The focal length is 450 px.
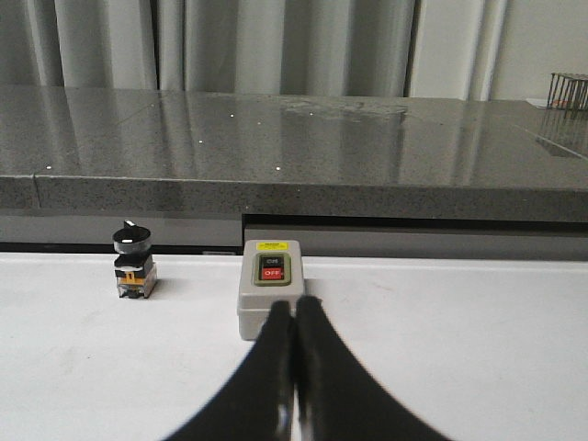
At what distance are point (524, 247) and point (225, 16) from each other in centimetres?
84.0

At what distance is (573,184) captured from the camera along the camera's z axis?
0.519 m

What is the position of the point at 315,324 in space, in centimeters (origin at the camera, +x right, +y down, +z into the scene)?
(0.5, 2.4, 9.6)

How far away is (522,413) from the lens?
13.27 inches

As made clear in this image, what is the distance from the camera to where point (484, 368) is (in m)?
0.379

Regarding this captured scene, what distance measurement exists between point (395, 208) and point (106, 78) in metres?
0.870

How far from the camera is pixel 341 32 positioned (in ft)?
3.518

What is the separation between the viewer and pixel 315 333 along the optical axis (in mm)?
93

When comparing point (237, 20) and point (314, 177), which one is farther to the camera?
point (237, 20)

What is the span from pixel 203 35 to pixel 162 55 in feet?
0.348

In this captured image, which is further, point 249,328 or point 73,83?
point 73,83

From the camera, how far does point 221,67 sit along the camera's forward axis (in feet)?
3.631

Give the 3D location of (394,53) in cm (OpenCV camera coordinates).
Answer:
(24.5, -36.9, 107.6)

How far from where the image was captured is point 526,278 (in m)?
0.512

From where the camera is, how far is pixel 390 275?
51.0 cm

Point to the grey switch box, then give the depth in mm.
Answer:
(269,285), 395 mm

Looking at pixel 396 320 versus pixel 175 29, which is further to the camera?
pixel 175 29

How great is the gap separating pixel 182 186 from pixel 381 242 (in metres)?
0.241
